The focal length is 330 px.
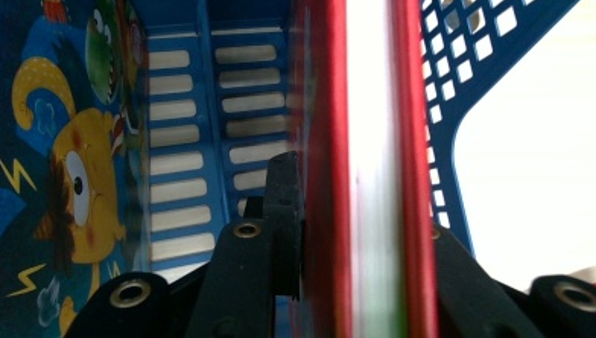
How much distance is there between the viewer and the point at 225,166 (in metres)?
0.293

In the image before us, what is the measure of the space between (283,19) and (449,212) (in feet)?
0.750

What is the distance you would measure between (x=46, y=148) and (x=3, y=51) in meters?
0.038

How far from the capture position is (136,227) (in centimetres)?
23.4

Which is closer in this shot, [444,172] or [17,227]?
[17,227]

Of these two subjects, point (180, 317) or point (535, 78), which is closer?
point (180, 317)

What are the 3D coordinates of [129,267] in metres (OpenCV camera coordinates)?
(-0.113, 0.066, 0.218)

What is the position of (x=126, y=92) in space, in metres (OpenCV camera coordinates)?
(-0.120, -0.054, 0.227)

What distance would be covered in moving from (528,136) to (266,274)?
41.0 cm

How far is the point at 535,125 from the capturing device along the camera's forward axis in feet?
1.234

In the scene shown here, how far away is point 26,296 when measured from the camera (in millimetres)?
113

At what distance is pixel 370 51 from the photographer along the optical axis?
5.1cm

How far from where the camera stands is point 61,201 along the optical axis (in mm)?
137

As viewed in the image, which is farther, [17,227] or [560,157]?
[560,157]

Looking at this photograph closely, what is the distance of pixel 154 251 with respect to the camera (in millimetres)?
271

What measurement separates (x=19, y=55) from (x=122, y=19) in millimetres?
128

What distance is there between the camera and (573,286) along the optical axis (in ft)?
0.204
